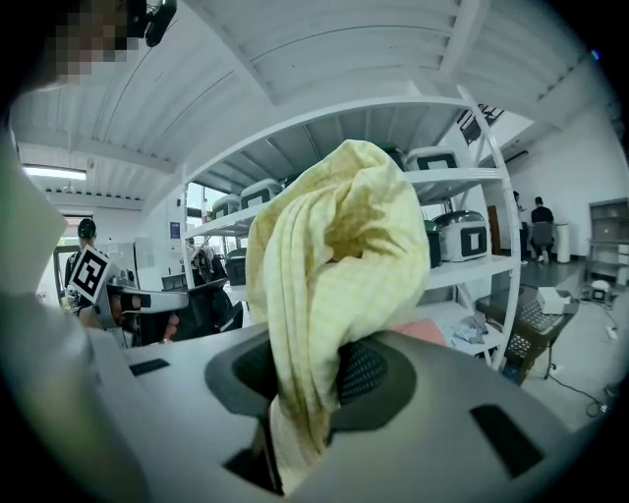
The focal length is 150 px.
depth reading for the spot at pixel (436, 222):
65.9 centimeters.
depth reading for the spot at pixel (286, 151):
84.2 centimeters.
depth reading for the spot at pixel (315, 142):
78.7 centimeters.
